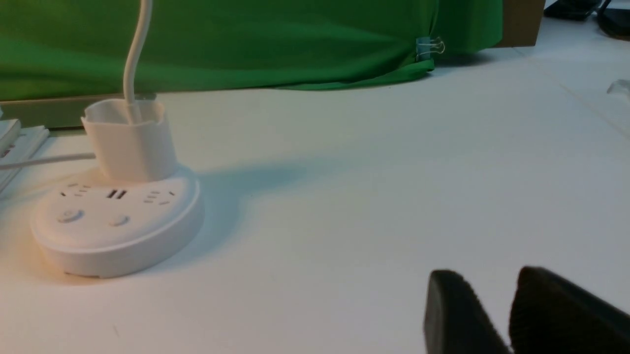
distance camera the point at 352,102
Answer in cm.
56.7 centimeters
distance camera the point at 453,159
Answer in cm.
44.1 centimeters
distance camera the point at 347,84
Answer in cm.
60.8 centimeters
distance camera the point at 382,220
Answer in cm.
37.0 centimeters
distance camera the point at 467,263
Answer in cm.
32.2 centimeters
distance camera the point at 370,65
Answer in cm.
61.6 centimeters
